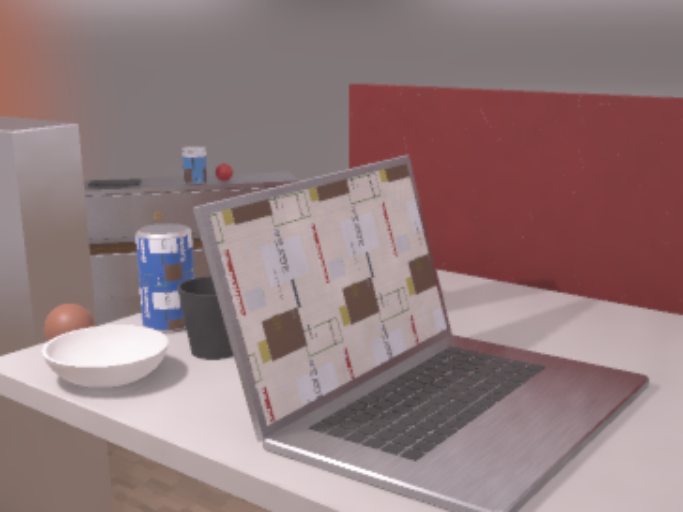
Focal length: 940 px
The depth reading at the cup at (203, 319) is 1.018 meters.
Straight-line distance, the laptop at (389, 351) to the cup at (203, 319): 0.206 meters.
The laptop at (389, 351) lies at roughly 0.981 meters from the camera.
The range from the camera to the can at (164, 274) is 1.104 meters.
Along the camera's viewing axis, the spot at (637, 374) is 0.963 meters out.
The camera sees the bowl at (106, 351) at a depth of 1.027 meters.
